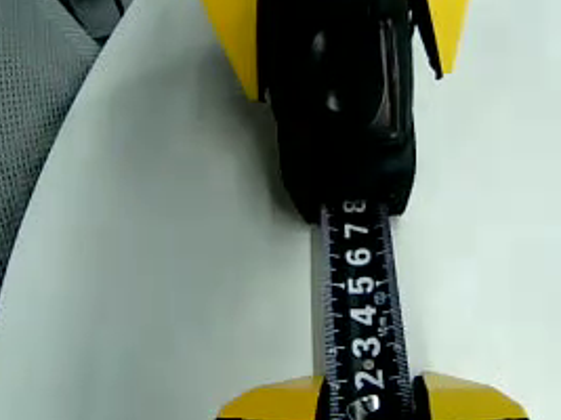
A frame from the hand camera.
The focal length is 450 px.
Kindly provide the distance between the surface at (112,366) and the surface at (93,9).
~1446 mm
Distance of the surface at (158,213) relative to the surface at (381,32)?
~115 mm
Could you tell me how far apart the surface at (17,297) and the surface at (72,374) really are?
~49 mm
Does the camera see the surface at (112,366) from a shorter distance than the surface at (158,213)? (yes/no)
yes
